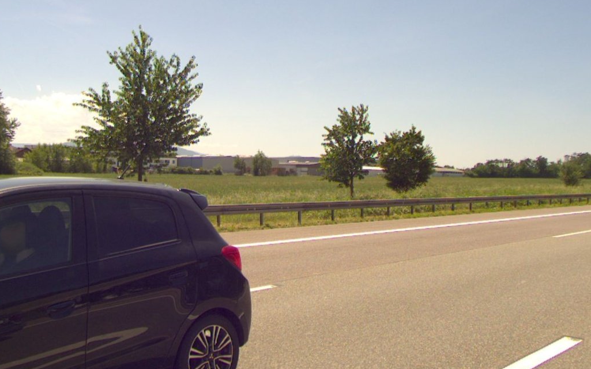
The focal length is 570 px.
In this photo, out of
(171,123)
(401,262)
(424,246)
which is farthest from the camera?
(171,123)

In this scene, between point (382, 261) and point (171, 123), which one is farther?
point (171, 123)

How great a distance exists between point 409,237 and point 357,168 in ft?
54.5

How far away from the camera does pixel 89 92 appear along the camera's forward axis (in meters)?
22.0

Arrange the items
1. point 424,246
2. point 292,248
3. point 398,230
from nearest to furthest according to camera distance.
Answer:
1. point 292,248
2. point 424,246
3. point 398,230

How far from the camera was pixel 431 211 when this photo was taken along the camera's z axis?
26570 millimetres

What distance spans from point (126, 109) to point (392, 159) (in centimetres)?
2158

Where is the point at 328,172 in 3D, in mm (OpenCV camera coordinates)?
(1737, -687, 33100)

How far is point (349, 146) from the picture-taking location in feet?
110

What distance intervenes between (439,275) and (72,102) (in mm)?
16286

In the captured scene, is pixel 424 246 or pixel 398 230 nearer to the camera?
pixel 424 246

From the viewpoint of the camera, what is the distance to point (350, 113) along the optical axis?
105ft

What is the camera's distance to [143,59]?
70.1ft

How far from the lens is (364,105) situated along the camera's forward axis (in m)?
33.0

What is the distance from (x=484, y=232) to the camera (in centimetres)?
1764

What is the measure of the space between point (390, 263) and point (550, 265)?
265 centimetres

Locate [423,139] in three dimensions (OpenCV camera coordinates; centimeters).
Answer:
(781, -272, 3762)

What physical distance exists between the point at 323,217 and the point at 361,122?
9.93m

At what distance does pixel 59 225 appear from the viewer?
3.11 metres

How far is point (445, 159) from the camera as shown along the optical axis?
1532 inches

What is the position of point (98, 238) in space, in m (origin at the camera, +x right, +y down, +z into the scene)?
(-1.32, 0.35, 3.69)

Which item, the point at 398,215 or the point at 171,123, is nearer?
the point at 171,123

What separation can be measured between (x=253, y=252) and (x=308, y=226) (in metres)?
7.06
